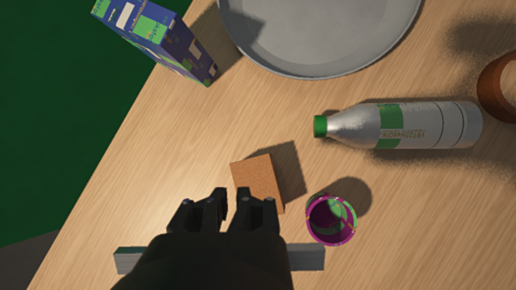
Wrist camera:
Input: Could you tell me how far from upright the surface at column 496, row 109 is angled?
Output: 0 degrees
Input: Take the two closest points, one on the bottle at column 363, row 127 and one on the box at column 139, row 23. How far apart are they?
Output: 16.0 cm
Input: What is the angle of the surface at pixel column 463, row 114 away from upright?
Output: 74 degrees
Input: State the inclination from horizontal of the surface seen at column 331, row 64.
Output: 23 degrees
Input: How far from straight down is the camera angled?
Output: 8 degrees
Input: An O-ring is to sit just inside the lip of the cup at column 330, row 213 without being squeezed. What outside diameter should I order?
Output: 5.0 cm
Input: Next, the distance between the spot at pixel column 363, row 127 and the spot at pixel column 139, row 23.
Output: 25.7 cm
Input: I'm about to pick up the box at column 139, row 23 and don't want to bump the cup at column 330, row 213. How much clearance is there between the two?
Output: 21.7 cm
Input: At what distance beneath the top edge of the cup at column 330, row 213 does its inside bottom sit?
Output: 4.9 cm
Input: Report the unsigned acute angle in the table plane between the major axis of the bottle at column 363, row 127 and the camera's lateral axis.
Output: 0 degrees
